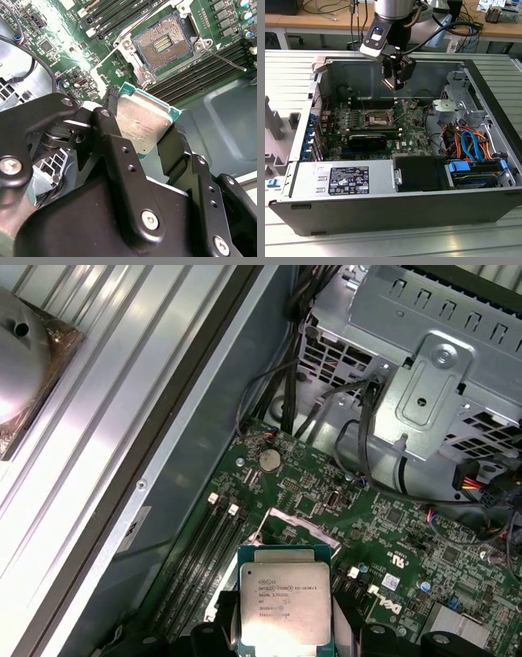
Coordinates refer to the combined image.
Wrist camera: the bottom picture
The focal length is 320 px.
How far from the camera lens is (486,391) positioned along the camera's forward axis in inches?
8.62

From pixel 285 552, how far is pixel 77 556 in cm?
9.9

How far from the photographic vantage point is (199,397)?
155 mm

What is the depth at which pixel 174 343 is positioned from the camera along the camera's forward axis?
1.097 feet

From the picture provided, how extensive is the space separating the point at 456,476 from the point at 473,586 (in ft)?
0.341

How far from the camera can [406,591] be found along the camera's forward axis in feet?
0.925

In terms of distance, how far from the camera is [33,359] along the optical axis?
31.6 centimetres

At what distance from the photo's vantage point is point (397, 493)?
0.929 feet

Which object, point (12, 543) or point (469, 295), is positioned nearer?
point (469, 295)

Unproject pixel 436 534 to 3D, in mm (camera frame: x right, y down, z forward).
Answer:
(156, 60, 282)

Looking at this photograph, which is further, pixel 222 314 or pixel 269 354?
pixel 269 354

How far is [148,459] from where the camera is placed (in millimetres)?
153

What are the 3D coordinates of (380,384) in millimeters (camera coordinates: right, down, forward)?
(91, -62, 242)

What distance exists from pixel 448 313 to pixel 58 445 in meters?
0.364

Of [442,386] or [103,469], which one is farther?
[103,469]

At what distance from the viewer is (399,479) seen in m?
0.299

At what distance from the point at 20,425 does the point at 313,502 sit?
1.000ft
